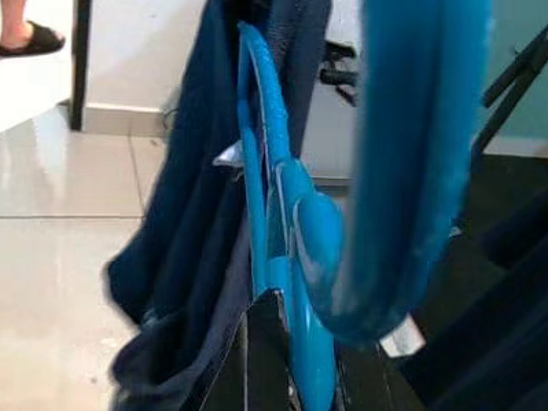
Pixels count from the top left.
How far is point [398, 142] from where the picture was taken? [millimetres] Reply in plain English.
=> It's roughly 48 mm from the lens.
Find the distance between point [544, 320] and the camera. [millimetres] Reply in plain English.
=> Depth: 549 mm.
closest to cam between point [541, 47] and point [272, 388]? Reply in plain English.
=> Point [272, 388], it seems.
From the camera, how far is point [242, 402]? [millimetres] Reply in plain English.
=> Its depth is about 70 mm.
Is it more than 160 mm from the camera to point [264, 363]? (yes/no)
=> no
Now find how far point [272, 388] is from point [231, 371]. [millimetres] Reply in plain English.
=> I get 7 mm.
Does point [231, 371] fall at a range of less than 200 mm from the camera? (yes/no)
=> yes
